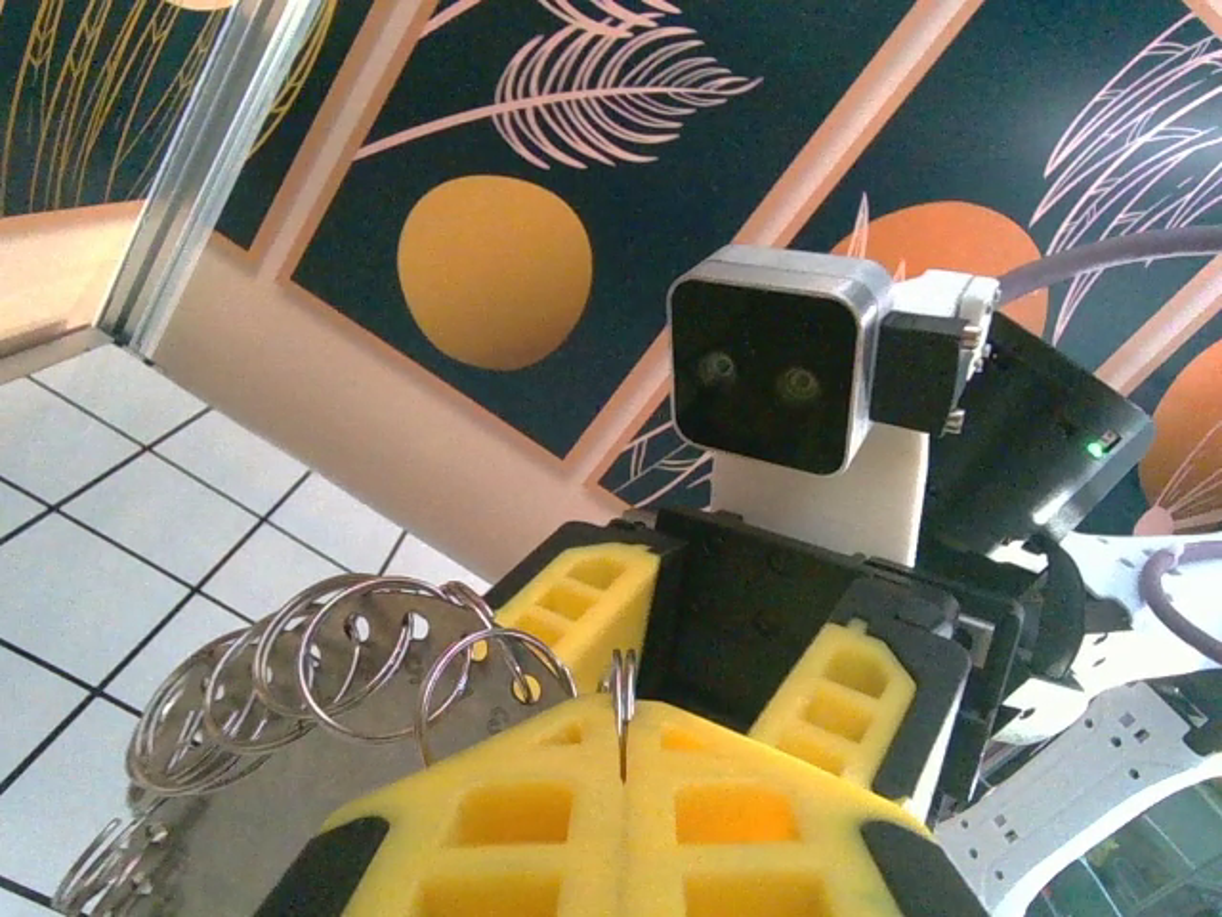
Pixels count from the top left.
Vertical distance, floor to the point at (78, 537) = 0.000 metres.
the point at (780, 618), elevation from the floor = 0.336 metres.
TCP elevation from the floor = 0.343 metres.
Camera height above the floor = 0.399 metres.
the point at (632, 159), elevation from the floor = 0.376 metres.
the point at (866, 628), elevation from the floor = 0.356 metres.
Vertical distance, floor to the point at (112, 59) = 0.229 metres.
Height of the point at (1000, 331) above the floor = 0.417 metres.
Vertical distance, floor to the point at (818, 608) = 0.344 metres.
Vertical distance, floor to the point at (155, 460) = 0.000 metres.
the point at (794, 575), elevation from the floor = 0.346 metres.
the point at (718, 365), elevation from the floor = 0.371 metres.
